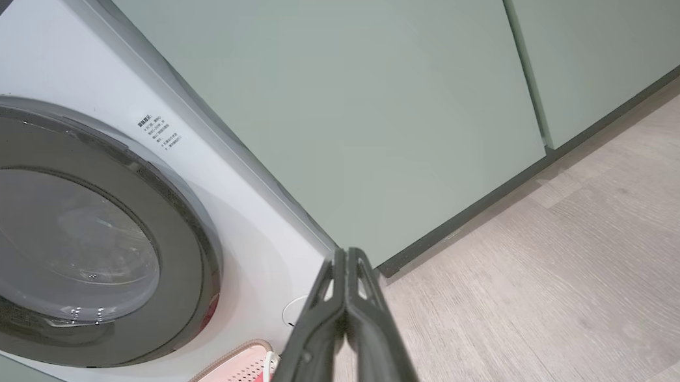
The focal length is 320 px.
For the surface at (99, 11) versus the surface at (581, 127), the deeper object is the surface at (581, 127).
From where the picture was taken, the surface at (631, 101) is about 64.1 cm away.
The distance from the camera to the surface at (239, 295) comes out to 59.9 cm.
In the real scene, the surface at (37, 375) and the surface at (581, 127) are separated by 121.6 cm, point to point.
